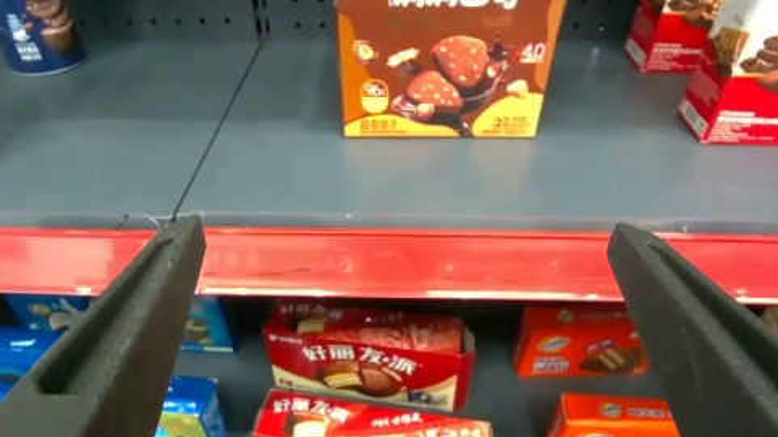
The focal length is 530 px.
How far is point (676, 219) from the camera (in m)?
0.31
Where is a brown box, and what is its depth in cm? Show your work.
Location: (448, 23)
Edges: (338, 49), (553, 49)
Size in the image = 553 - 338 = 215 px
True size ≈ 13.7 cm
Depth = focal length × true size / size in the image = 530 × 13.7 / 215 = 33.8 cm
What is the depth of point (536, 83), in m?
0.35
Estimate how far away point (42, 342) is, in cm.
62.2
